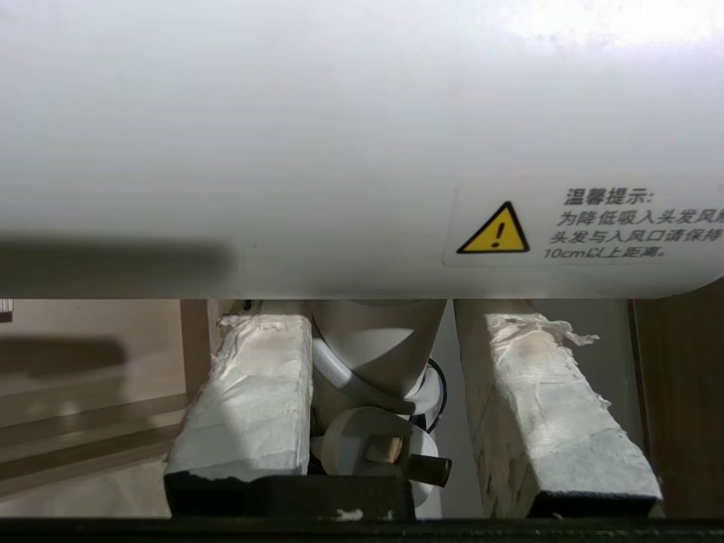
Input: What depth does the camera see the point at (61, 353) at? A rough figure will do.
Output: Depth: 677 millimetres.
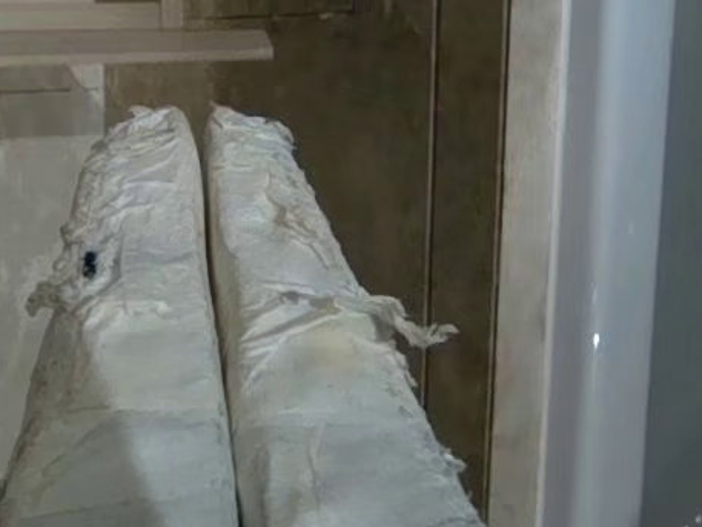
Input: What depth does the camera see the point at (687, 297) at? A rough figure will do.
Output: Depth: 620 millimetres.
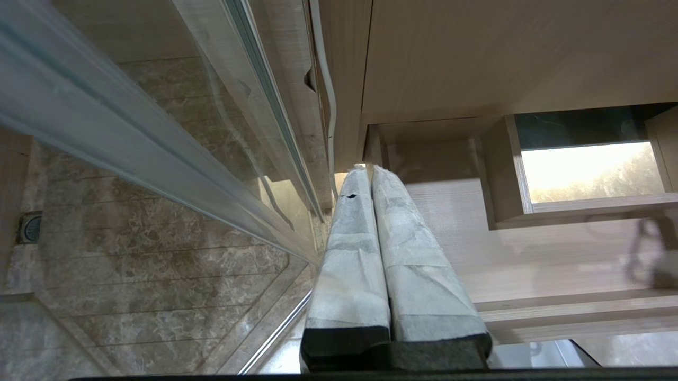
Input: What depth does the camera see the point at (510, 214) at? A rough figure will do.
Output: Depth: 626 millimetres.
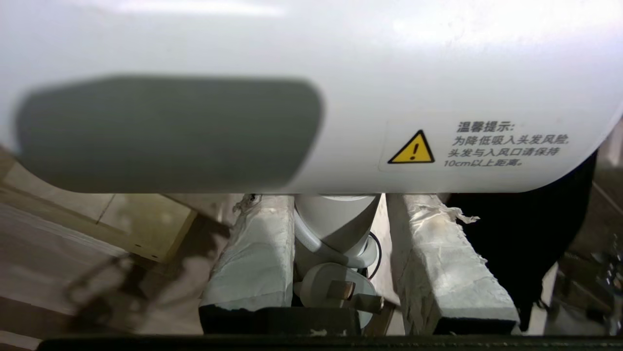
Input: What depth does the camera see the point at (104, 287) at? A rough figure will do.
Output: Depth: 645 millimetres.
